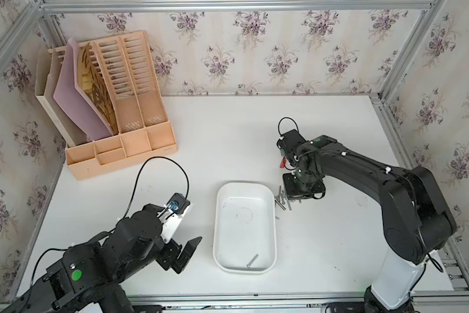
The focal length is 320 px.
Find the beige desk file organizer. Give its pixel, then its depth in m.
(119, 73), 1.120 m
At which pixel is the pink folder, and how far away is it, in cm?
(89, 122), 93.5 cm
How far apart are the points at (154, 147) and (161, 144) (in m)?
0.026
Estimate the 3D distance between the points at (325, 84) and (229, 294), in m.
0.833
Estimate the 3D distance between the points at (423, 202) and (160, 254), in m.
0.476
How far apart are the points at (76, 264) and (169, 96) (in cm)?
84.7
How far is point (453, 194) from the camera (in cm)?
94.1
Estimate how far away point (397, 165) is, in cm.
104.0
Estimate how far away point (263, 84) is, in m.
1.240
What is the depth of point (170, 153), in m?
1.038
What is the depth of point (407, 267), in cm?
54.0
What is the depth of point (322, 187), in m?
0.829
